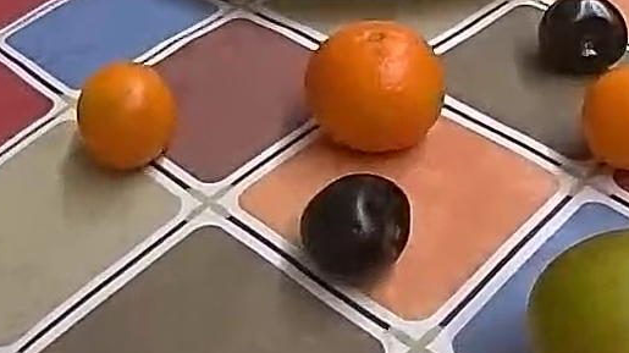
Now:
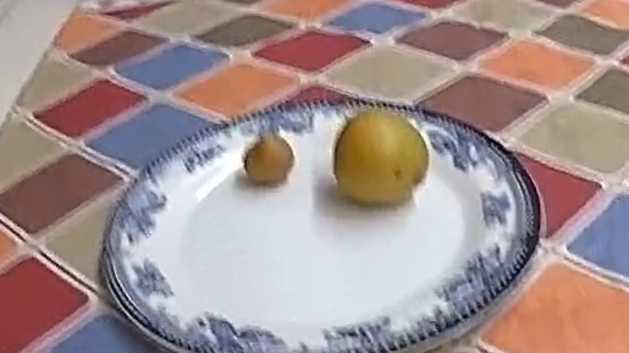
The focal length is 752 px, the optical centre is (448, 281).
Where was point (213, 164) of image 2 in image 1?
out of view
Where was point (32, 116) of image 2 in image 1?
out of view
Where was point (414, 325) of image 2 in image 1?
out of view
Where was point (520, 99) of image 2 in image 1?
out of view
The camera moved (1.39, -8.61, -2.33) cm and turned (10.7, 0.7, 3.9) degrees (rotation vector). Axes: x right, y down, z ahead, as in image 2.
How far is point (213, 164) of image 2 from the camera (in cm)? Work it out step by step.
Match in image 1: out of view, so can't triangulate
Depth ≈ 40.7 cm
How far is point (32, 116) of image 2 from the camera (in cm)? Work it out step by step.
Match in image 1: out of view, so can't triangulate
Depth ≈ 47.3 cm
